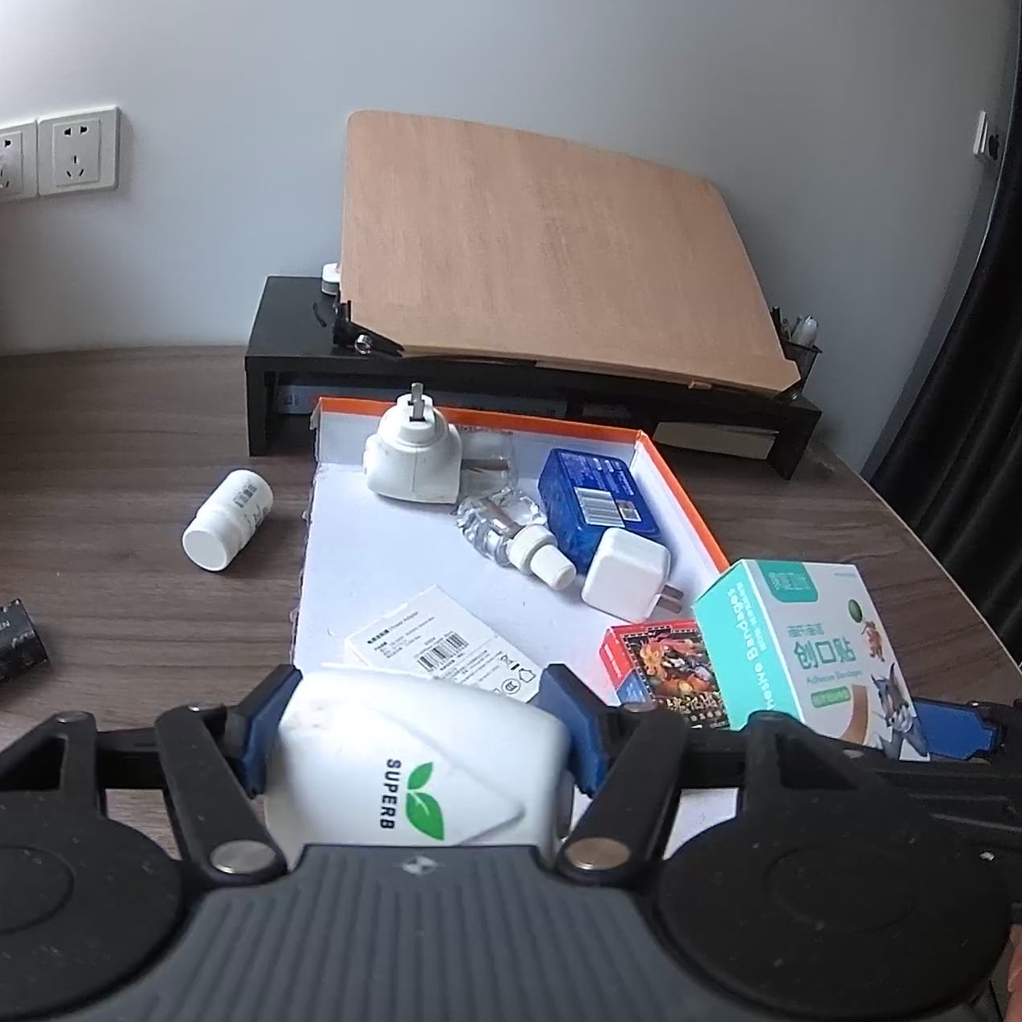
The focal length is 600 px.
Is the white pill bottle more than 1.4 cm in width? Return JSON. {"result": true}
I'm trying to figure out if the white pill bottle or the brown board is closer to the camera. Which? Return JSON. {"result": "white pill bottle"}
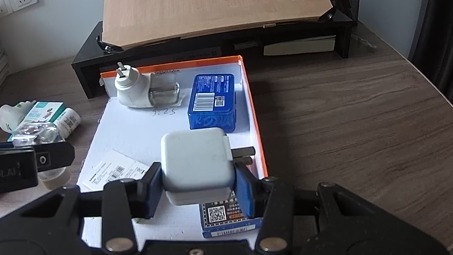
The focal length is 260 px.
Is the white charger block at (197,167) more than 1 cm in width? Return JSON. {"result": true}
